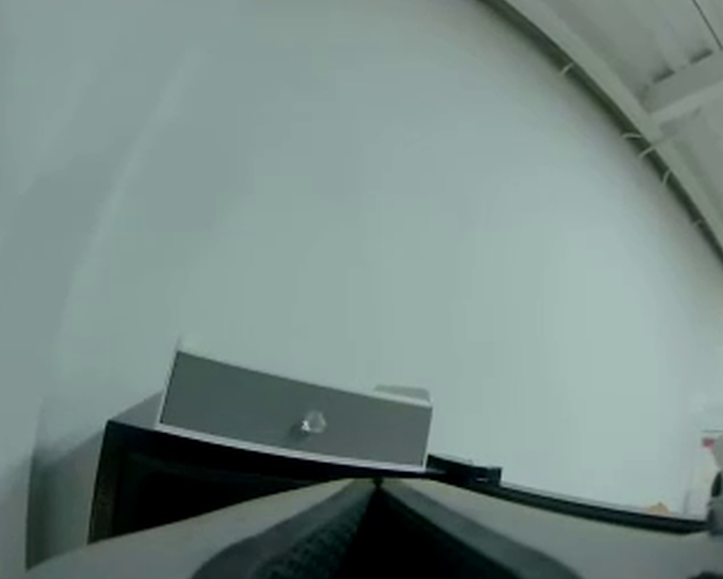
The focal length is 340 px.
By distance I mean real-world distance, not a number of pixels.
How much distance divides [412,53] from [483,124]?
0.313m

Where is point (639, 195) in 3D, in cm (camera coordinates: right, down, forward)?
(144.0, -50.2, 147.6)

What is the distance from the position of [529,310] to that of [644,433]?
0.939 meters

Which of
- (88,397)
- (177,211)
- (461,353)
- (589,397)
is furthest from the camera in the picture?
(589,397)

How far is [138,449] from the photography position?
224 mm

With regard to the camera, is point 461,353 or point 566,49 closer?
point 461,353

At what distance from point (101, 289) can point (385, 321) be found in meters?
0.548

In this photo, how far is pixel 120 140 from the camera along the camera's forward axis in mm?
536

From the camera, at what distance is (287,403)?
0.269 metres

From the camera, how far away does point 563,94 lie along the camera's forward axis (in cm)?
131.4

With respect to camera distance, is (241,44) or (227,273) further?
(241,44)

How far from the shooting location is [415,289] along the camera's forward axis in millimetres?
786

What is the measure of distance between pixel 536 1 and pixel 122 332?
5.885 feet

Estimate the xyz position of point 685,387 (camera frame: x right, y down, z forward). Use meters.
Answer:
(1.783, 0.529, 1.430)

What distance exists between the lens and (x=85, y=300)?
491 millimetres

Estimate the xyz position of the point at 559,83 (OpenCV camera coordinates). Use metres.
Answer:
(0.895, -0.950, 1.318)

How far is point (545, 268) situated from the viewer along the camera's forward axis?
1.008 meters

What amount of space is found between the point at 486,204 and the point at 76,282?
96.9cm

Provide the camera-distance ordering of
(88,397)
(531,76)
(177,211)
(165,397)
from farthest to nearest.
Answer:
(531,76)
(177,211)
(88,397)
(165,397)

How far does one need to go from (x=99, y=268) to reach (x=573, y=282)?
50.82 inches

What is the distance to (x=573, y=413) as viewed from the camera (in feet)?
3.167

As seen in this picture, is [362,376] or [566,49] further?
[566,49]

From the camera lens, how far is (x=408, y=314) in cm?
76.7
